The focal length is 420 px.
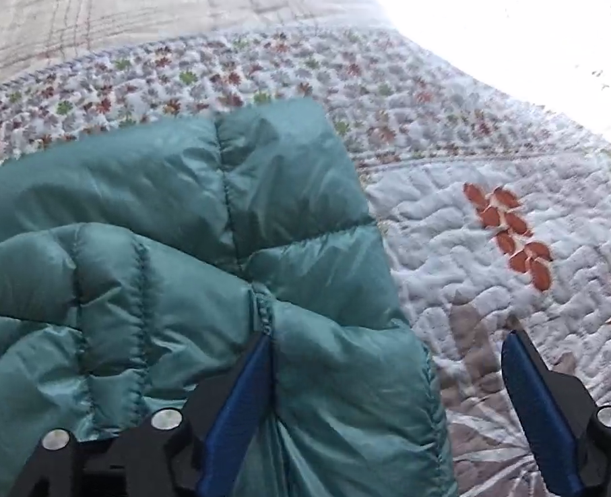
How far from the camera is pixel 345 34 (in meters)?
0.342

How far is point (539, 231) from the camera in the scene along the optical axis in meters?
0.286

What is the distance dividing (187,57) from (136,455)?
31.1cm

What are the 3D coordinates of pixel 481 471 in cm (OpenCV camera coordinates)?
(10.1, 14.0, 21.2)

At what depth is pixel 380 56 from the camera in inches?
13.15

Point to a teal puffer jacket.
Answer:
(153, 282)

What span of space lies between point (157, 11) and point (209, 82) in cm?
12.1

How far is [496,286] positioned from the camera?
0.262 m

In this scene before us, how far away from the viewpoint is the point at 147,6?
330mm

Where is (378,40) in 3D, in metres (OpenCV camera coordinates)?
(0.062, -0.192, 0.345)

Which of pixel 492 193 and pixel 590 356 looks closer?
pixel 590 356

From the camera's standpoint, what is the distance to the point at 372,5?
37.5cm

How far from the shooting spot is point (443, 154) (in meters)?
0.305

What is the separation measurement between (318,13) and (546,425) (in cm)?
38.6

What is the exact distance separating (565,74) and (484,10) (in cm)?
29.6

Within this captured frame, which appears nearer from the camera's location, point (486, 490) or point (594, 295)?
point (486, 490)

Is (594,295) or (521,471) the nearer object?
(521,471)

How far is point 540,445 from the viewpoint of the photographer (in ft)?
0.243
